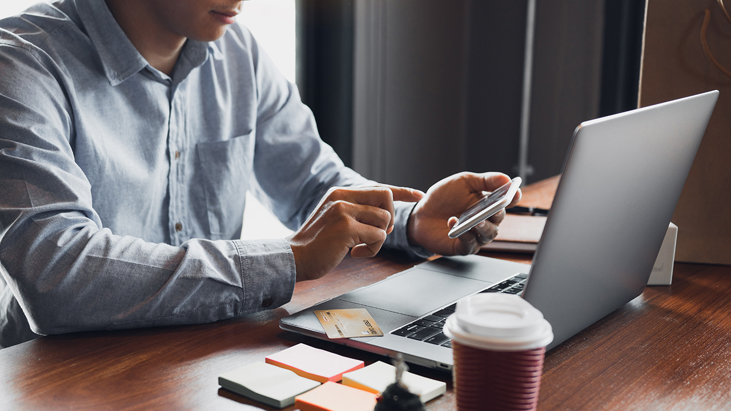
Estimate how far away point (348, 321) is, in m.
0.729
